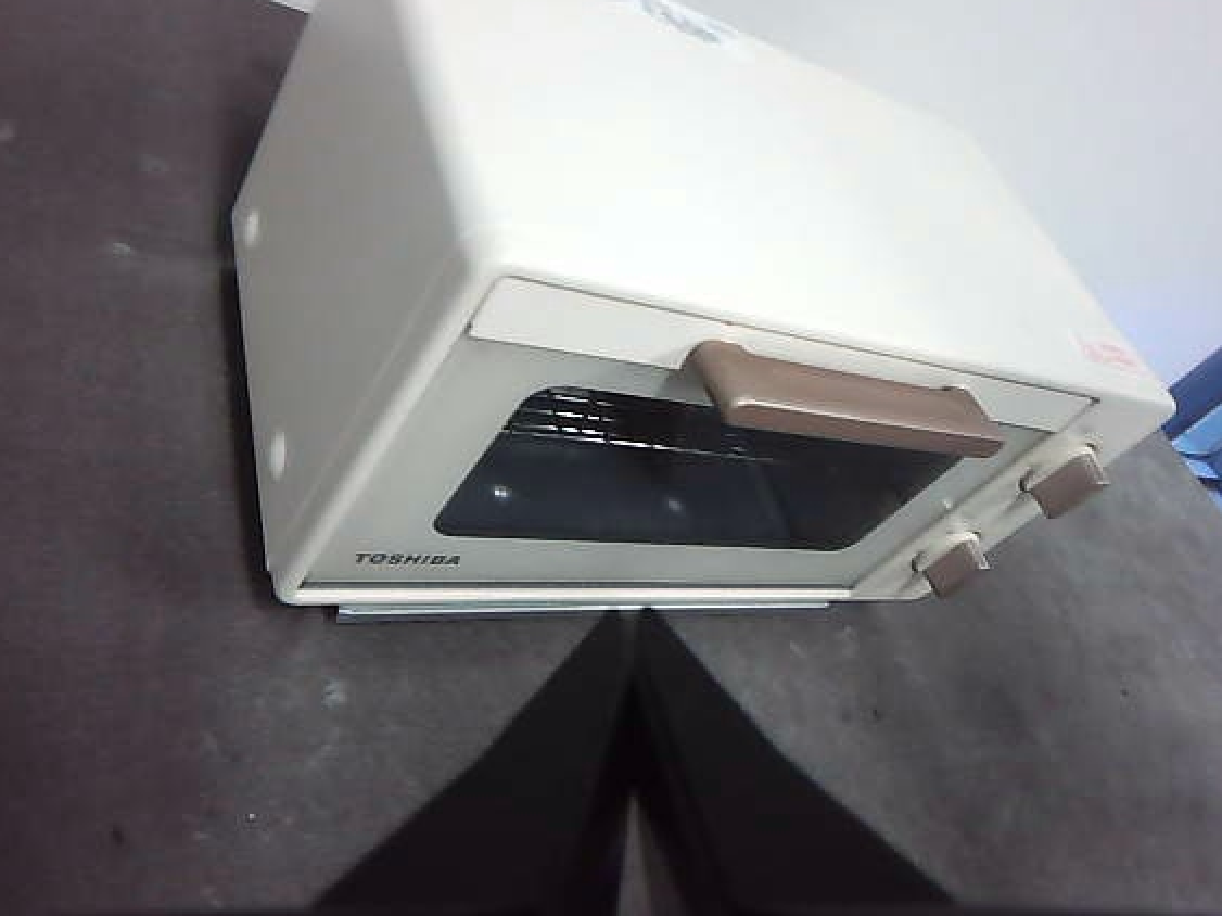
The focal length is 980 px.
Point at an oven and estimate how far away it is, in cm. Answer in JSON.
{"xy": [639, 291], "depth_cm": 27.3}
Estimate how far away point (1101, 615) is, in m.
0.715
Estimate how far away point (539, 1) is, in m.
0.355
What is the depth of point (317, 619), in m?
0.389
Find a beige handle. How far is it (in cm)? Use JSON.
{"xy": [845, 404], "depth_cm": 31.5}
